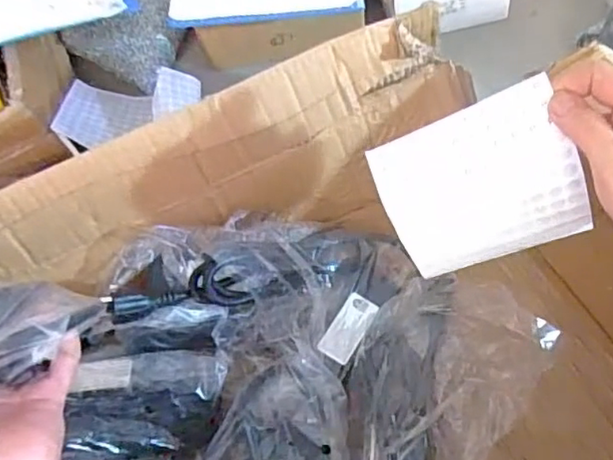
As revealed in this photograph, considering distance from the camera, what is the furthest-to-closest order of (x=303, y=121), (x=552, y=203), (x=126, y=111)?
(x=126, y=111)
(x=303, y=121)
(x=552, y=203)

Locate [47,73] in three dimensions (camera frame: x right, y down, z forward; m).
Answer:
(-0.293, -0.181, 0.740)

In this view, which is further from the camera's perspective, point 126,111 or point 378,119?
point 126,111

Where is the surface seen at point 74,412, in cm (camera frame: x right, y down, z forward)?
(-17.3, 13.9, 48.6)

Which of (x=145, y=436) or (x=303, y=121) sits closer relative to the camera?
(x=145, y=436)

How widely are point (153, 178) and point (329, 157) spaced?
0.16m

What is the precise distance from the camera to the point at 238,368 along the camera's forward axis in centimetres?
52.6

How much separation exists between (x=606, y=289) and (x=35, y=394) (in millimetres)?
477

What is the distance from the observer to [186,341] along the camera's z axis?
553 millimetres

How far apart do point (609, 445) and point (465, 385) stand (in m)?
0.15

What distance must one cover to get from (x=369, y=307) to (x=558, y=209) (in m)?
0.21

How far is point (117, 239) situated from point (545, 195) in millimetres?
375

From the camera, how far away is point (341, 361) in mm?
510

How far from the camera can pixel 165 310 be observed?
0.51m

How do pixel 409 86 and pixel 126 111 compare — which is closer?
pixel 409 86

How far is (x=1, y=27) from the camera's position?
650 millimetres

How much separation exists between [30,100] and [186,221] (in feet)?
0.83

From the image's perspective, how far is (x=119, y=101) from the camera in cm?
78.4

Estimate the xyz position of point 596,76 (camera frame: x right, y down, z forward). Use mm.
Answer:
(172, -91, 329)

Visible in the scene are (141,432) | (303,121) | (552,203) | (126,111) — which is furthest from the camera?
(126,111)

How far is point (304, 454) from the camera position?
1.441ft

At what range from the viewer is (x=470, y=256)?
1.337 feet

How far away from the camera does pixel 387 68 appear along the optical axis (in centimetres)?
55.0
